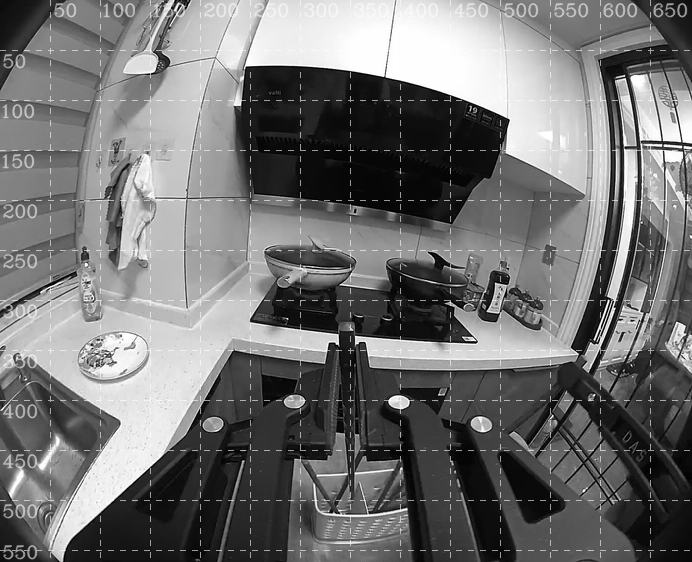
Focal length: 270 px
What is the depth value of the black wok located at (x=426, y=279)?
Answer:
Around 85.6 cm.
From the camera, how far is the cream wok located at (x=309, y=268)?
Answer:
Around 79.1 cm.
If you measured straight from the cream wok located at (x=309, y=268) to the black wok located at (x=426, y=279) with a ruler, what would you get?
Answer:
Around 38.1 cm.
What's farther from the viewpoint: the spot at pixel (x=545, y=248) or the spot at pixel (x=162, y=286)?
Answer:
The spot at pixel (x=545, y=248).
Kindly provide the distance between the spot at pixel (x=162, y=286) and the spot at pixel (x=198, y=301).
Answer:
Around 12.3 cm.
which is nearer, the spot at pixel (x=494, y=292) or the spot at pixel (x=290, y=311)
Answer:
The spot at pixel (x=290, y=311).
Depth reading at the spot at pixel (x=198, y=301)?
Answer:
Around 70.6 cm.
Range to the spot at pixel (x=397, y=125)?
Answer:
Around 73.1 cm.
